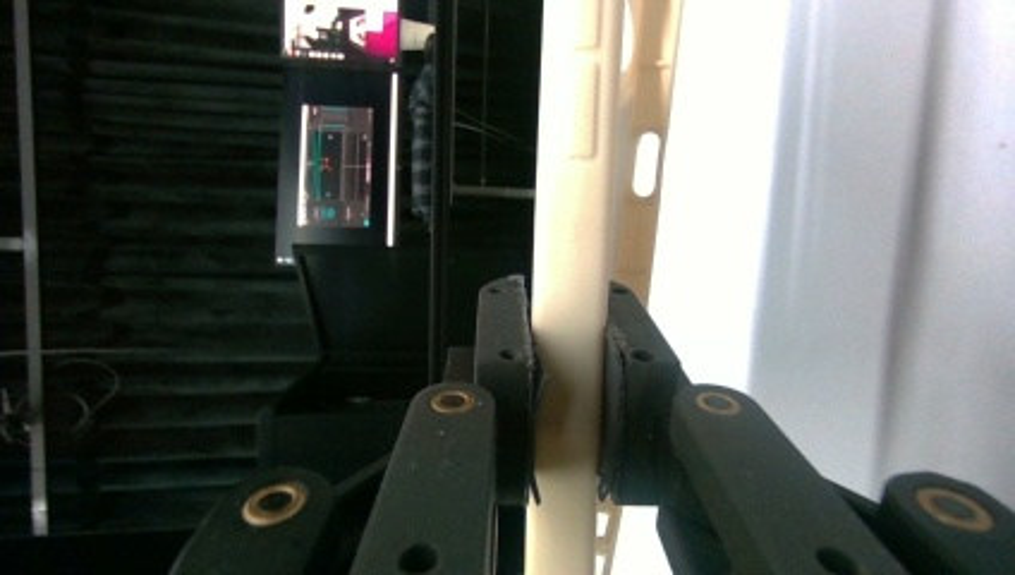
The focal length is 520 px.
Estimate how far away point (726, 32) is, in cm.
22.5
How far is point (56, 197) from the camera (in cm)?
171.5
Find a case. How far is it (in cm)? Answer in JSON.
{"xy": [575, 180], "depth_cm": 8.3}
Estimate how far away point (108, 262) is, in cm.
174.3
